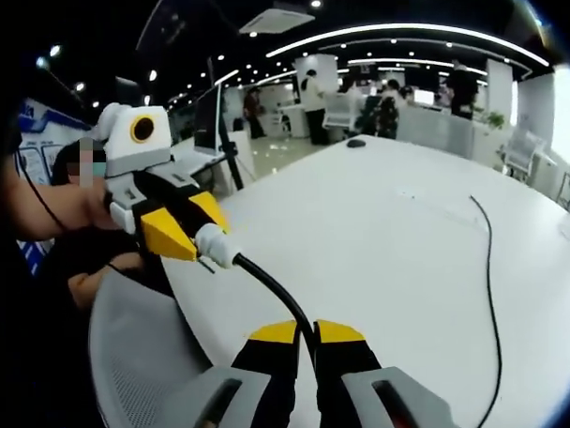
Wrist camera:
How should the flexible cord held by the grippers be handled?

Gently, without kinking or pulling it sharply.

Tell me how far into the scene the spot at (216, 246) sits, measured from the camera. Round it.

11 cm

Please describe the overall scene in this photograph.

Two grippers with yellow and black tips are working with a black cord above a white table. A person is seated at the left, and several other people are visible in the background of a large, brightly lit office-like room with a dark ceiling.

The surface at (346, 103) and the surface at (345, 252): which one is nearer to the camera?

the surface at (345, 252)

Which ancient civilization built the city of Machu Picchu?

The Inca civilization.

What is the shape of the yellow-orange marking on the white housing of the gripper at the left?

The marking is round, with a dark center.

